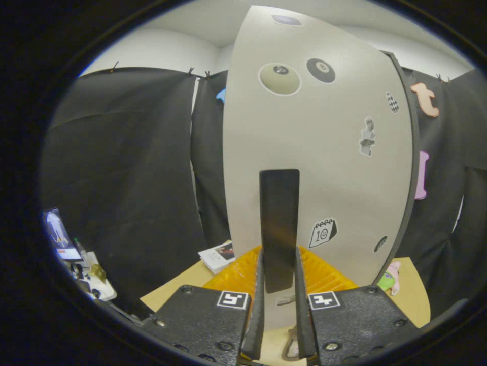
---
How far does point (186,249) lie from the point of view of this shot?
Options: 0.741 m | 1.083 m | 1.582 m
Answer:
1.083 m
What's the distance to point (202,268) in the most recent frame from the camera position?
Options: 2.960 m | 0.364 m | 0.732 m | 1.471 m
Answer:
0.732 m
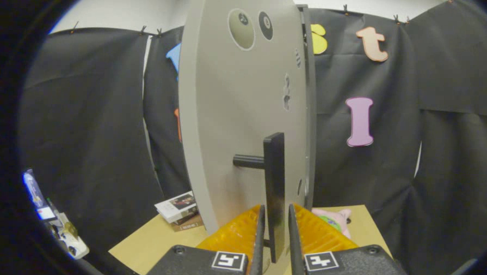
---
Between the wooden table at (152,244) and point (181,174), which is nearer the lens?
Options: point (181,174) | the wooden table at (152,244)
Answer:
the wooden table at (152,244)
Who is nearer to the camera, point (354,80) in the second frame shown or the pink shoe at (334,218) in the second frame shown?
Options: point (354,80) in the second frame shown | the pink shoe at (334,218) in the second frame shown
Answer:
the pink shoe at (334,218) in the second frame shown
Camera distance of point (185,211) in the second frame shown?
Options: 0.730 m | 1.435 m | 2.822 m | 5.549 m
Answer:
0.730 m
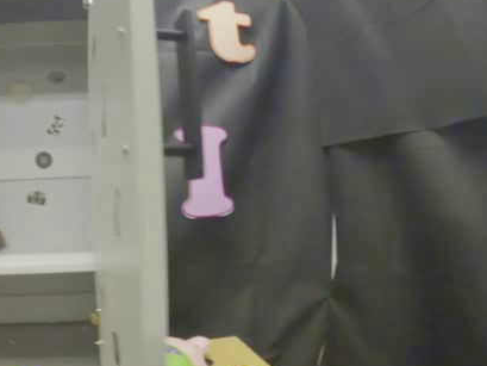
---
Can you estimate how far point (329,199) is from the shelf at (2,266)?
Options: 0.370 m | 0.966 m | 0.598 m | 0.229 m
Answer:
0.966 m
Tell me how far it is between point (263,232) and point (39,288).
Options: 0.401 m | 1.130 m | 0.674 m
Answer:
0.674 m
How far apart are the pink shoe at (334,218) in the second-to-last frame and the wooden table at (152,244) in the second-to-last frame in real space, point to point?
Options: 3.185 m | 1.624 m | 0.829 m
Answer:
0.829 m
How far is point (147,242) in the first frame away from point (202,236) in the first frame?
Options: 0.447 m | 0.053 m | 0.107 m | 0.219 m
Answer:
0.447 m
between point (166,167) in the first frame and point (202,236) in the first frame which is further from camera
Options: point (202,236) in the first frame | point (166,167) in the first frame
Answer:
point (202,236) in the first frame
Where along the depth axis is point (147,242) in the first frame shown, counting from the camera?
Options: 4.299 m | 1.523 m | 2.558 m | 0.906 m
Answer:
0.906 m
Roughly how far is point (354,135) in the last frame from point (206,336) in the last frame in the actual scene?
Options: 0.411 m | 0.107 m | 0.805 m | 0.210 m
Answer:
0.805 m
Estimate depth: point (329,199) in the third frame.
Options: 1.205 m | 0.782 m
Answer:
1.205 m
